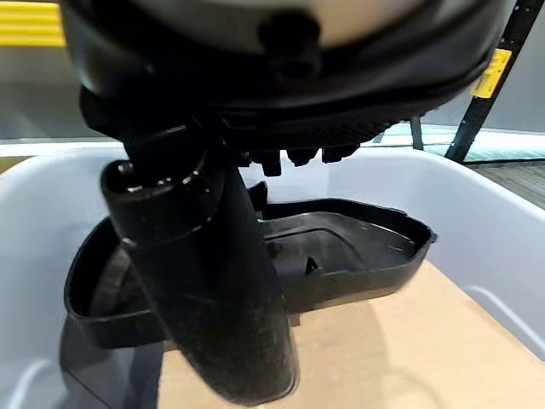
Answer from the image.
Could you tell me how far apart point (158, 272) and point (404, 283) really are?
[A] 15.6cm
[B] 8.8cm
A
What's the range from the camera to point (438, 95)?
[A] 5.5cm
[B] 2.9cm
A
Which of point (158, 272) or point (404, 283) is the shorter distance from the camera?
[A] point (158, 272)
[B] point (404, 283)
A
